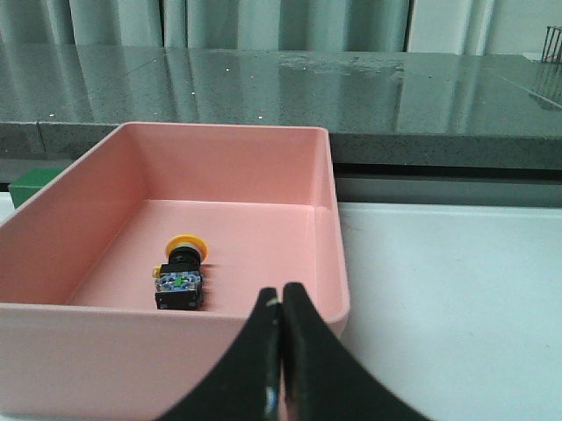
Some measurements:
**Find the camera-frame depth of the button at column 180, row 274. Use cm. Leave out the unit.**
36.3

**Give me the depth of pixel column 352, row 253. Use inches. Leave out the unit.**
17.9

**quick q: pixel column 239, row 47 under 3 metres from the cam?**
Yes.

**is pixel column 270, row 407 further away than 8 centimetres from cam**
No.

